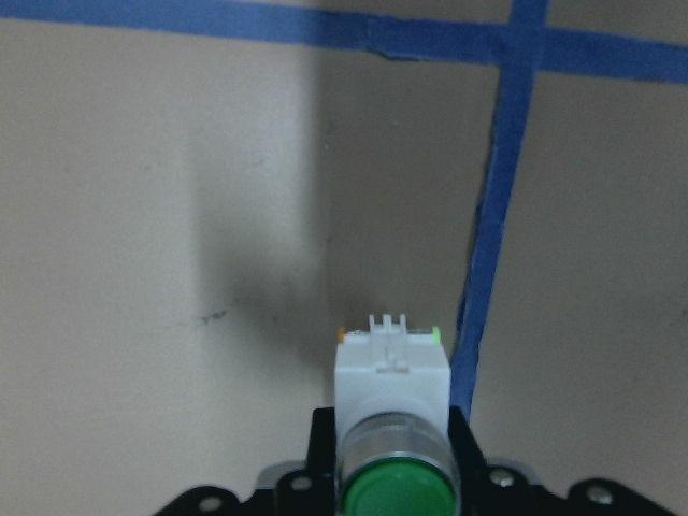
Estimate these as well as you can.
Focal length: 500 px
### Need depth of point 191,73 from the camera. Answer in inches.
6 inches, roughly.

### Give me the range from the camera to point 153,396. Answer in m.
Estimated at 0.18 meters.

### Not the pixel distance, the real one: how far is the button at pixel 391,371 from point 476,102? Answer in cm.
I get 8 centimeters.

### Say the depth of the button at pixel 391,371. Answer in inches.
The depth is 5 inches.

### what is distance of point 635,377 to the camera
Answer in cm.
Maybe 17 centimeters.

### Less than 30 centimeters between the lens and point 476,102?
Yep

